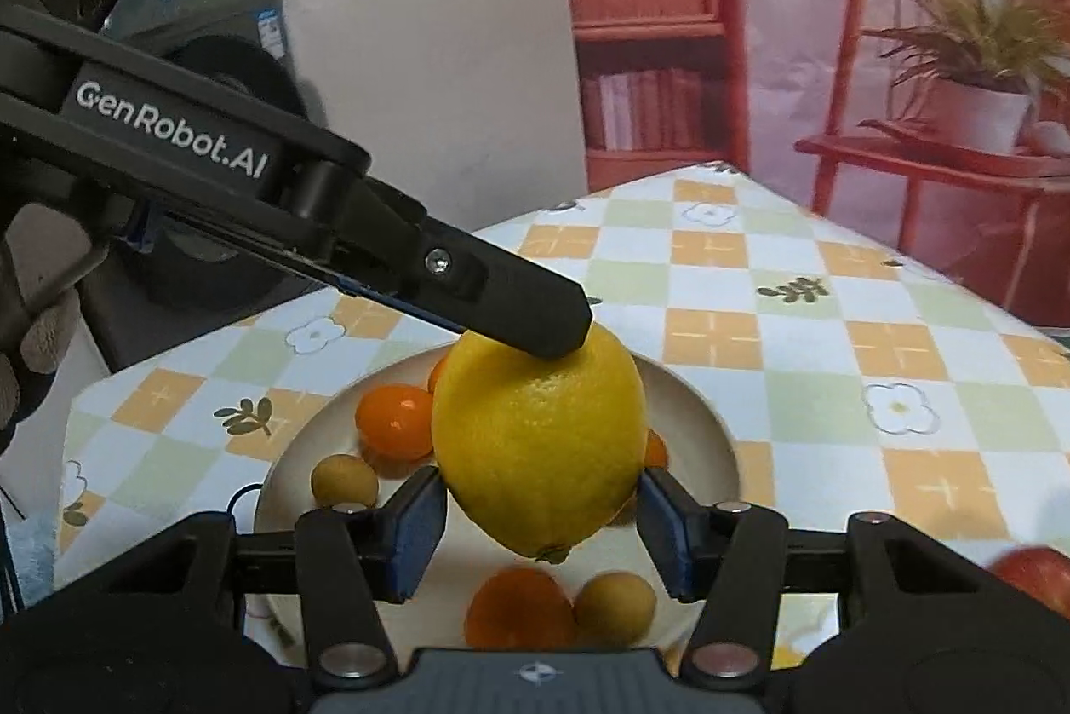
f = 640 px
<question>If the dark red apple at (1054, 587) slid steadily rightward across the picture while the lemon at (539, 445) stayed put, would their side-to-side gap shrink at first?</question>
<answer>no</answer>
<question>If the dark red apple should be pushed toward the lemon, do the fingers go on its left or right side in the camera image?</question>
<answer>right</answer>
